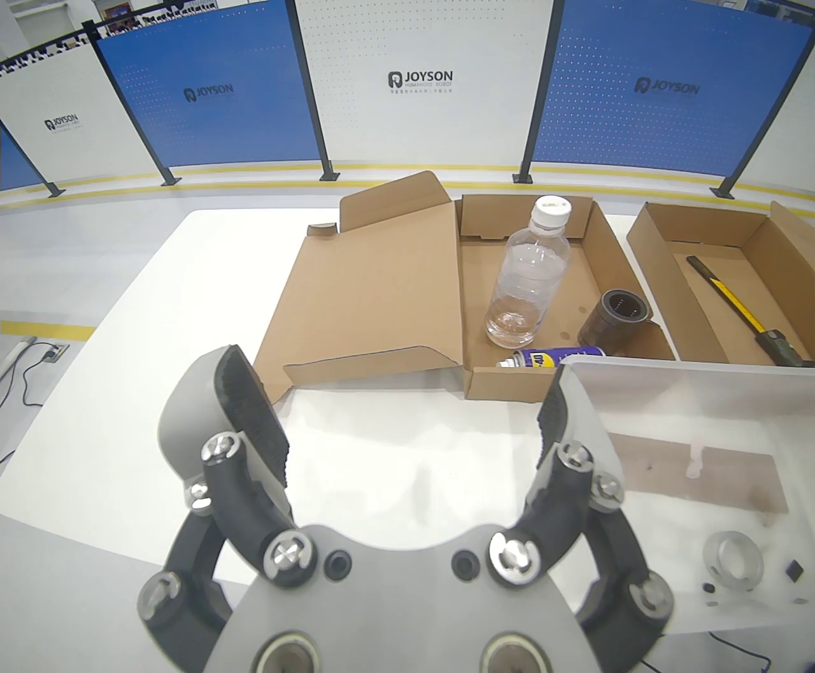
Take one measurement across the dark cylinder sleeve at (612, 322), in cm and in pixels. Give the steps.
True size: about 4.9 cm
Edges: (593, 309), (632, 335)
Size in pixels = sqrt((632 - 593)^2 + (335 - 309)^2) = 47 px
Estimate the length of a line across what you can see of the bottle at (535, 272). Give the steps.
True size: about 5.7 cm
Edges: (502, 263), (560, 280)
Size in pixels = sqrt((560 - 502)^2 + (280 - 263)^2) = 60 px
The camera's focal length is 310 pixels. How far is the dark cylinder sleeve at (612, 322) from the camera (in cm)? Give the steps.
Distance = focal length * true size / size in pixels = 310 * 4.9 / 47 = 32.3 cm
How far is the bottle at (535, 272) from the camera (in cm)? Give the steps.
Distance = focal length * true size / size in pixels = 310 * 5.7 / 60 = 29.4 cm
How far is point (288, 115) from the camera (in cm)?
208.1
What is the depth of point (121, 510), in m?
0.309
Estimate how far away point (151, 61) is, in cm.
184.2
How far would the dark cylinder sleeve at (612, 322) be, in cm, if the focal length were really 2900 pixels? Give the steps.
Distance = focal length * true size / size in pixels = 2900 * 4.9 / 47 = 302.3 cm
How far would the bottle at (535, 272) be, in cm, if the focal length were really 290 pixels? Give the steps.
Distance = focal length * true size / size in pixels = 290 * 5.7 / 60 = 27.6 cm
